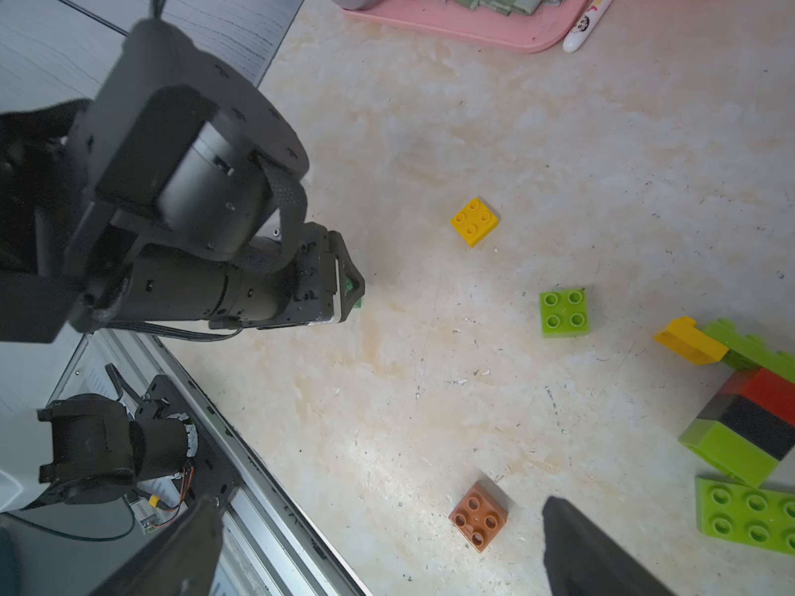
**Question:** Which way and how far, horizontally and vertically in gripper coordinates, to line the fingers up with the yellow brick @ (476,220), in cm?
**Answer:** 8.4 centimetres right, 2.5 centimetres up

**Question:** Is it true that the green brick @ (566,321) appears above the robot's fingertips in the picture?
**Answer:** yes

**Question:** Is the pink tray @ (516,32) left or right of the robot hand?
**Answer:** right

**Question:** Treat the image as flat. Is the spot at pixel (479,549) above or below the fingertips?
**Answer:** below

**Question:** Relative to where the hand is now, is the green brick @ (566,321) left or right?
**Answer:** right

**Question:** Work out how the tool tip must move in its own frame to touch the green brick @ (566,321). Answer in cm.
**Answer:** 13.7 centimetres right, 2.8 centimetres down, 16.3 centimetres forward

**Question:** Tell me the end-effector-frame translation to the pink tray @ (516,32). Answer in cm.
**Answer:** 12.8 centimetres right, 17.5 centimetres up, 34.8 centimetres forward

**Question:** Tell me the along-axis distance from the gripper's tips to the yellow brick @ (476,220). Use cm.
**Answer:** ~24.9 centimetres

